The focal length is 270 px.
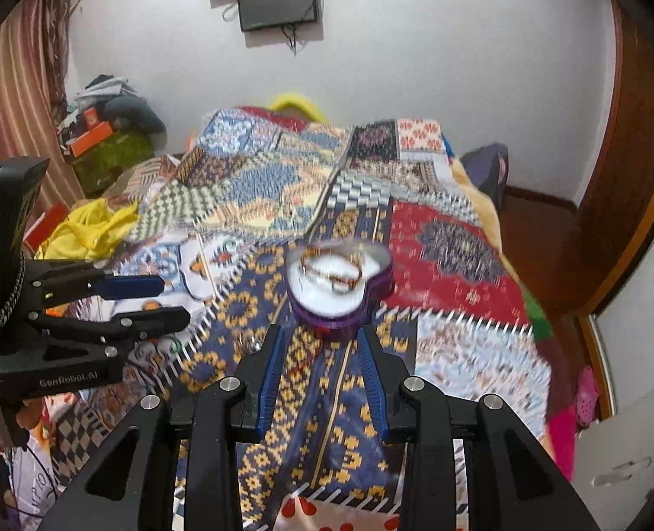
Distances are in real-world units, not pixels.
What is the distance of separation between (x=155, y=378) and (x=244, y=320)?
0.098 m

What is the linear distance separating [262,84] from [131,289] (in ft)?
4.767

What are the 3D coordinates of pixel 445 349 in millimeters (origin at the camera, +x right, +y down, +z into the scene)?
(89, 63, 180)

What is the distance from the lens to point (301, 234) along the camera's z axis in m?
0.314

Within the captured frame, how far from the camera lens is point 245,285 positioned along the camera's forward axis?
266 mm

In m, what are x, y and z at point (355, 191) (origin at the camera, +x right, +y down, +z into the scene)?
(0.041, -0.108, 0.377)

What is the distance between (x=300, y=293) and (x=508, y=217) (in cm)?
158.8

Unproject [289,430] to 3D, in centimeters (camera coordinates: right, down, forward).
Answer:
(-2.4, 11.1, 15.3)

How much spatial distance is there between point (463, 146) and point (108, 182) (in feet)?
6.965

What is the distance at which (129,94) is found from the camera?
1081 millimetres

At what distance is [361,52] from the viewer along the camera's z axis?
101.2cm

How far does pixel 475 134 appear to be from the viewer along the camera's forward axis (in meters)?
1.218

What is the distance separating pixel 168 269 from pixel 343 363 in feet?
0.716

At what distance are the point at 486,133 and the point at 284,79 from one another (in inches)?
45.73

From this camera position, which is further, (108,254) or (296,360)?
(108,254)

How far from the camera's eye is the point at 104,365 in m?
0.086

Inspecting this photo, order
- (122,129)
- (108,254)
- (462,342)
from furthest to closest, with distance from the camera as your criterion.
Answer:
1. (122,129)
2. (108,254)
3. (462,342)

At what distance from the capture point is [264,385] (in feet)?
0.257

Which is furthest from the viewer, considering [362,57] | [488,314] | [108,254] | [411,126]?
[362,57]

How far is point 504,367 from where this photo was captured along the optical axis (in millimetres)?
160

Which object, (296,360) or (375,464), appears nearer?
(375,464)

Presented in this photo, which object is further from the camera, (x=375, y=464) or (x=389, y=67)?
(x=389, y=67)

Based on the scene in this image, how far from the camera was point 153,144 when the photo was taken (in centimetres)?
145.7
